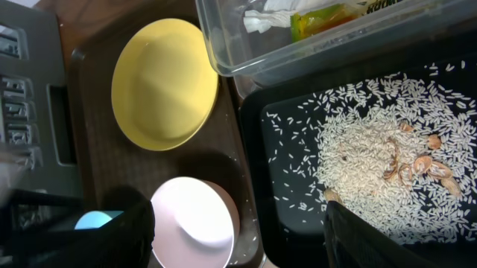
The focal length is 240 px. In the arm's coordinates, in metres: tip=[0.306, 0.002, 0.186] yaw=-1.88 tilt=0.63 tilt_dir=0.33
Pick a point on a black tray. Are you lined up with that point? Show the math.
Black tray: pixel (297, 250)
Where the gripper would land, going straight down: (306, 174)
Offset right in the picture ≈ -0.010 m
Offset up in the picture ≈ -0.086 m
Picture right, in the arm's axes = (cos(yaw), sin(yaw)) = (cos(-1.88), sin(-1.88)) = (-0.304, -0.953)
Picture up, in the arm's axes = (-sin(yaw), cos(yaw)) = (0.953, -0.304)
Move = offset right × picture right + offset up × picture up = -0.010 × (-0.304, -0.953) + (-0.086) × (0.953, -0.304) = (-0.079, 0.036) m
New position = tip + move = (0.306, 0.002) + (-0.079, 0.036) = (0.227, 0.038) m
Length of the move = √((-0.079)² + 0.036²) = 0.087 m
Lined up (within 0.02 m)? 0.087 ≥ 0.02, so no
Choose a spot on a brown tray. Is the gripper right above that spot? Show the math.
Brown tray: pixel (116, 164)
Where the gripper would land, going straight down: (306, 174)
Offset right in the picture ≈ -0.296 m
Offset up in the picture ≈ 0.000 m
Picture right, in the arm's axes = (cos(yaw), sin(yaw)) = (cos(-1.88), sin(-1.88)) = (-0.304, -0.953)
Picture up, in the arm's axes = (-sin(yaw), cos(yaw)) = (0.953, -0.304)
Move = offset right × picture right + offset up × picture up = -0.296 × (-0.304, -0.953) + 0.000 × (0.953, -0.304) = (0.090, 0.282) m
New position = tip + move = (0.306, 0.002) + (0.090, 0.282) = (0.396, 0.284) m
Length of the move = √(0.090² + 0.282²) = 0.296 m
Lined up (within 0.02 m)? 0.296 ≥ 0.02, so no
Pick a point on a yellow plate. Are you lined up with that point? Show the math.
Yellow plate: pixel (165, 77)
Where the gripper would land, going straight down: (306, 174)
Offset right in the picture ≈ -0.199 m
Offset up in the picture ≈ 0.131 m
Picture right, in the arm's axes = (cos(yaw), sin(yaw)) = (cos(-1.88), sin(-1.88)) = (-0.304, -0.953)
Picture up, in the arm's axes = (-sin(yaw), cos(yaw)) = (0.953, -0.304)
Move = offset right × picture right + offset up × picture up = -0.199 × (-0.304, -0.953) + 0.131 × (0.953, -0.304) = (0.185, 0.150) m
New position = tip + move = (0.306, 0.002) + (0.185, 0.150) = (0.491, 0.152) m
Length of the move = √(0.185² + 0.150²) = 0.238 m
Lined up (within 0.02 m)? 0.238 ≥ 0.02, so no
